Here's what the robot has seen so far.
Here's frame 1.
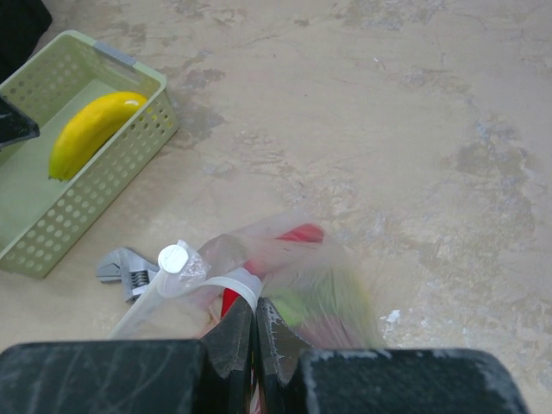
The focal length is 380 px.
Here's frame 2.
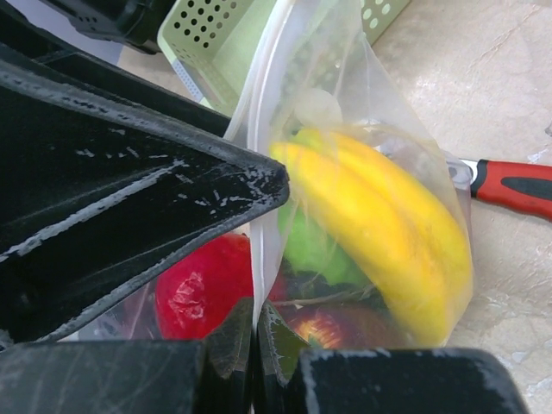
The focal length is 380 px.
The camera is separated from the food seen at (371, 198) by 18.2 cm.
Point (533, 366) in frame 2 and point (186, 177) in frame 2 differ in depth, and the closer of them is point (186, 177) in frame 2.
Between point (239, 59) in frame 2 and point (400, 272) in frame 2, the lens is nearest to point (400, 272) in frame 2.
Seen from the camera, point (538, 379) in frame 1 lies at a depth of 34.9 cm.
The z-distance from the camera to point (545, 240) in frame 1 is 40.3 cm.
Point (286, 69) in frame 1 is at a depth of 54.6 cm.
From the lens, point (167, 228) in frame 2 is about 9.9 cm away.
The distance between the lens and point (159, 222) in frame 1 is 45.9 cm.
